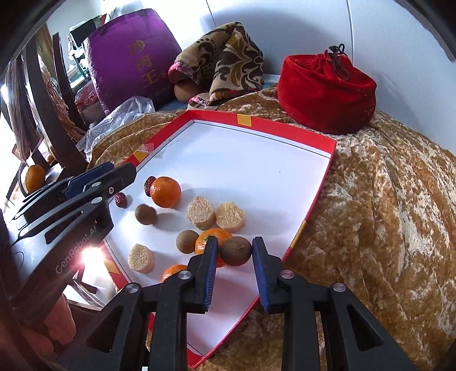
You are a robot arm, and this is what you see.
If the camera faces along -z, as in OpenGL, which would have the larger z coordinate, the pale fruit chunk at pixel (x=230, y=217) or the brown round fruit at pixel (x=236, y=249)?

The brown round fruit

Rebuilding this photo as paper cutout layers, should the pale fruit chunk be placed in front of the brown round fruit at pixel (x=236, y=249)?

No

